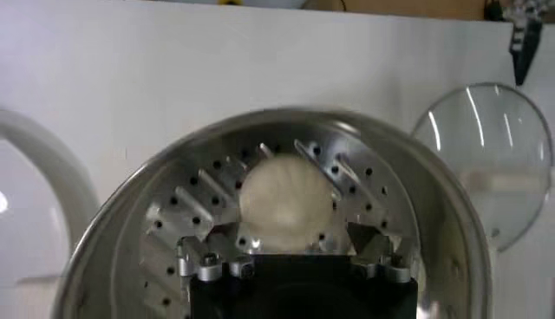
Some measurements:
Compute the depth of the steamer located at column 277, row 174 in camera coordinates. Report lengths in millimeters.
225 millimeters.
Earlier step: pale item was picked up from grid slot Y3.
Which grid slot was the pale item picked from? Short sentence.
It was picked from grid slot Y3.
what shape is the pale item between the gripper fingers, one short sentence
It looks roughly round.
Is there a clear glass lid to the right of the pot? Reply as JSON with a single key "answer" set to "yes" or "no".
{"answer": "yes"}
What's the camera's distance to point column 59, row 220? Report lengths in millimeters.
329 millimeters.
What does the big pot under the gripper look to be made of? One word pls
Metal
